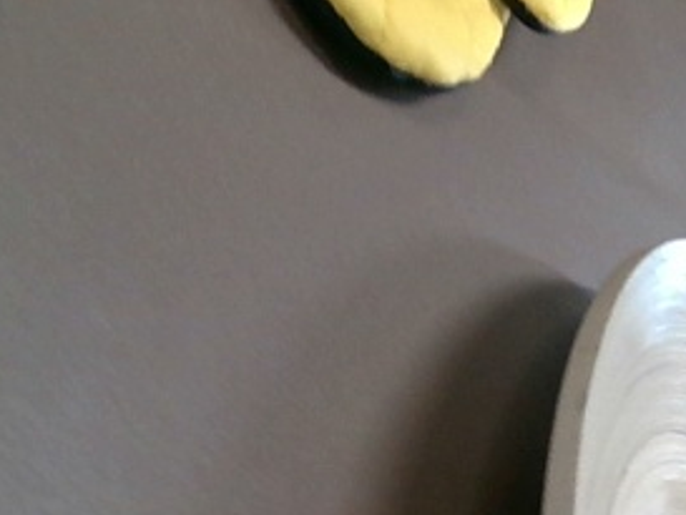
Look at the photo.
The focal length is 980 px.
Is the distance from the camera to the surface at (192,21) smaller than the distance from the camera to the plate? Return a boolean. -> True
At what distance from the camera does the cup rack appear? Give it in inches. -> No cup rack visible
